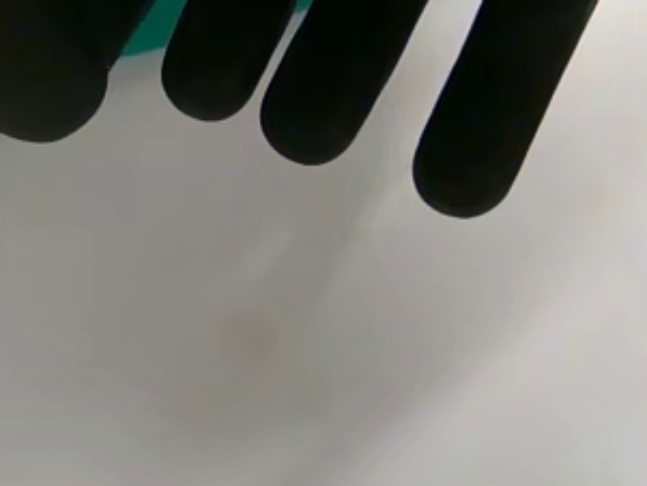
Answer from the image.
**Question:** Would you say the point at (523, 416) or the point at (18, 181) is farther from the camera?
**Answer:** The point at (523, 416), it's more distant.

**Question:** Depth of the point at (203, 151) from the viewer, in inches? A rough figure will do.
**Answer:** Looks like 8 in.

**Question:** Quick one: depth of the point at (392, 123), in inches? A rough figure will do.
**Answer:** 9 in from the camera.

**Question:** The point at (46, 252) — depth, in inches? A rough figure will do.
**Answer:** 7 in from the camera.

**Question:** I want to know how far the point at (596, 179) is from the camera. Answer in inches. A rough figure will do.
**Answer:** It's roughly 10 in from the lens.

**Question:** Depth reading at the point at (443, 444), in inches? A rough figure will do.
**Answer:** It's roughly 9 in from the lens.

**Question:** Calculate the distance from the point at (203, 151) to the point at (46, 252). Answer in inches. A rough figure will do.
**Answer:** roughly 2 in

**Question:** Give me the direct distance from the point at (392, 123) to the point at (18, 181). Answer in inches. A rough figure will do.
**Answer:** That's roughly 4 in.

